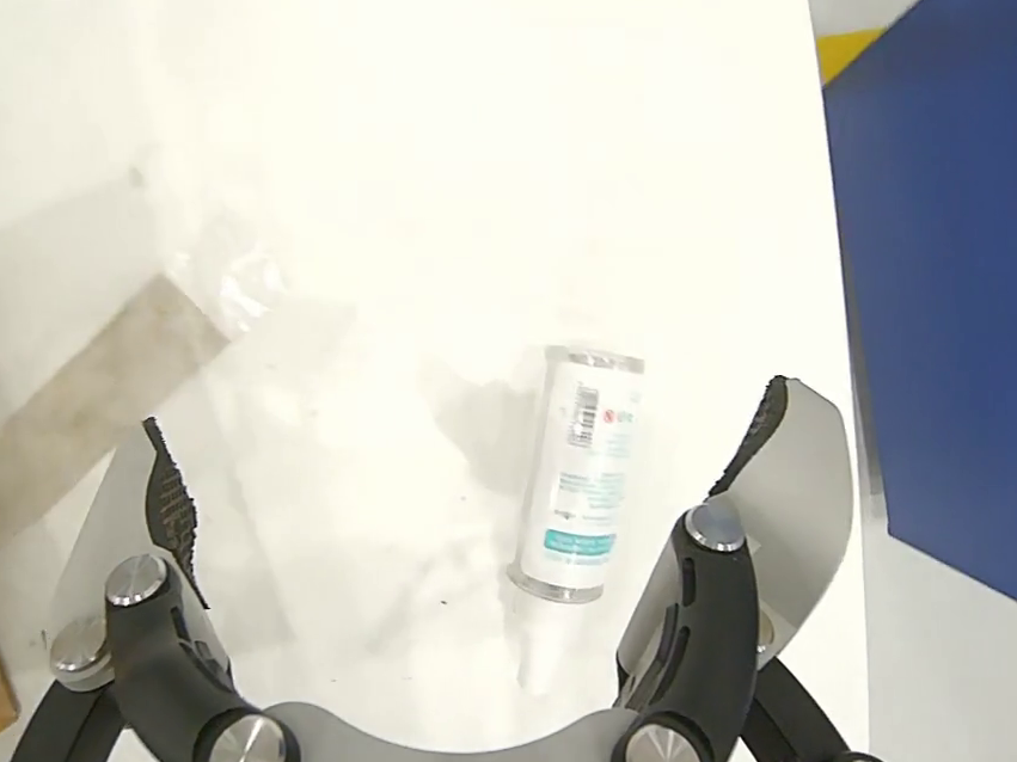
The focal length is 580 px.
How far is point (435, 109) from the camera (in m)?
0.246
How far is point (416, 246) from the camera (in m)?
0.251
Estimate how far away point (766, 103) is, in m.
0.229
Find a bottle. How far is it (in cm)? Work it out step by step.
Position in the image: (582, 475)
Edges: (555, 601), (601, 352)
Apparent size = √((601 - 555)² + (601 - 352)²) = 253 px
Physical size ≈ 9.4 cm
Depth = focal length · physical size / apparent size = 580 · 9.4 / 253 = 21.5 cm
